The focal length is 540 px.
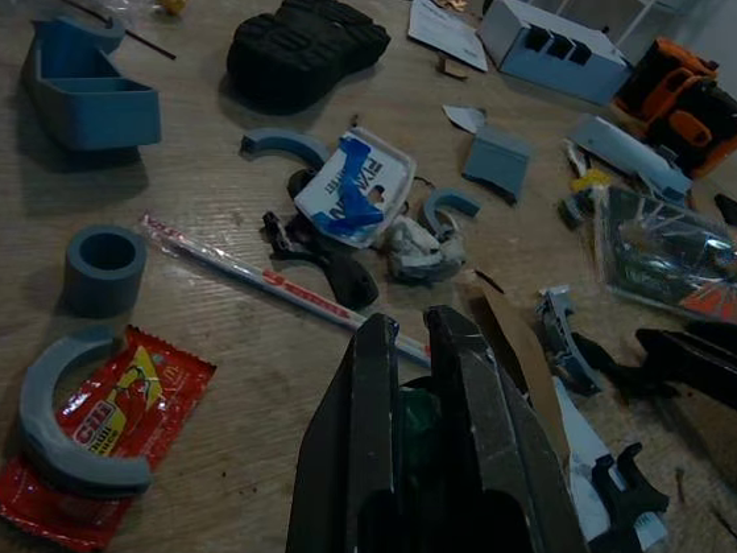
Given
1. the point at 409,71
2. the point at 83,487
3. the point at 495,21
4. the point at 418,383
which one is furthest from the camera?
the point at 495,21

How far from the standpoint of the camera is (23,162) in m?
0.251

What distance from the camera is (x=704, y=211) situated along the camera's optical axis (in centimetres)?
54.4

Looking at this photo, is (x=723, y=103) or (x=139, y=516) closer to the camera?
(x=139, y=516)

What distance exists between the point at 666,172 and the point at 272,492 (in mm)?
487

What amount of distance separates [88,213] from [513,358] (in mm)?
224

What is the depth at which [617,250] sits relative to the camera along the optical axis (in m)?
0.399

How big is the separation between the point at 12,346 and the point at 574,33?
0.646m

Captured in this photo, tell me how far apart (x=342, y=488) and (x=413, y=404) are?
2.6cm

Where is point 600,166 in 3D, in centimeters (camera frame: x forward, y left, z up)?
(52.6, -23.1, 10.9)

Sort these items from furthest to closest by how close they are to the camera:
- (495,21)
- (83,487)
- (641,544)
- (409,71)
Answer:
(495,21) > (409,71) > (641,544) > (83,487)

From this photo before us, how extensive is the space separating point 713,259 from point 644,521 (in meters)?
0.254

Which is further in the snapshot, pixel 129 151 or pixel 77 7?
pixel 77 7

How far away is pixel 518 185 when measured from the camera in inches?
15.95

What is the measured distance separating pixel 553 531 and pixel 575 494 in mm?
206

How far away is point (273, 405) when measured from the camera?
0.718 feet

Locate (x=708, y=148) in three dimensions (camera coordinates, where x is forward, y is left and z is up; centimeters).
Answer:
(57.2, -37.1, 13.9)

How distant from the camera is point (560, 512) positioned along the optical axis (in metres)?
0.064

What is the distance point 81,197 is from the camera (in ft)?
0.822

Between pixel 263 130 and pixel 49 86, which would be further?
pixel 263 130

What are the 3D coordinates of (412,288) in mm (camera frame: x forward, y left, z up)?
(298, -24, -6)

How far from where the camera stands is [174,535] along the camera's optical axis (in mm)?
175

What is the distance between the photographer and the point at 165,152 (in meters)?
0.295
